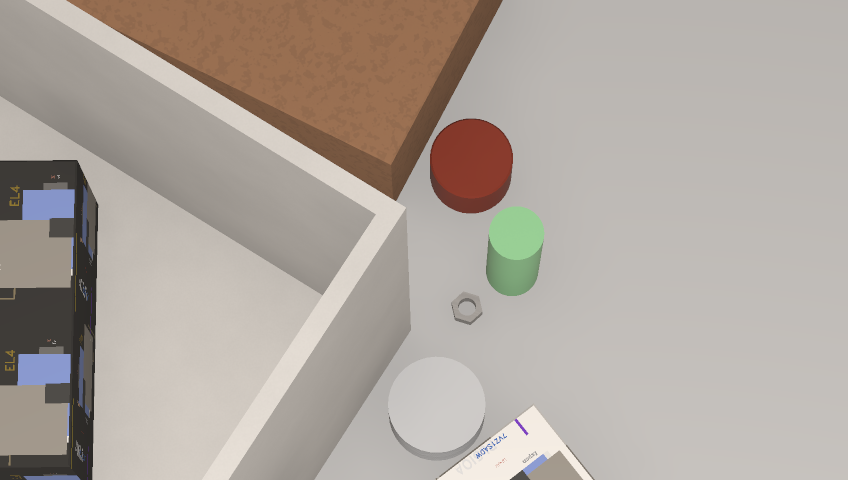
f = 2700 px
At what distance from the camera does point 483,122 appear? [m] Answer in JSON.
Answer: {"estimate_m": 1.23}
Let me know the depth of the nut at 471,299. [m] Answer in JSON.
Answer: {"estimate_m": 1.24}
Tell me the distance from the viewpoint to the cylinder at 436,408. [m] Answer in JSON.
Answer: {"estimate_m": 1.21}
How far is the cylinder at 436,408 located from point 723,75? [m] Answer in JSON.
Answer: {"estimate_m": 0.21}
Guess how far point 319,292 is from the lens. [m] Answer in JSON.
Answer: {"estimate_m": 1.24}
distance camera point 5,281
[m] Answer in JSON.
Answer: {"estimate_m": 1.16}
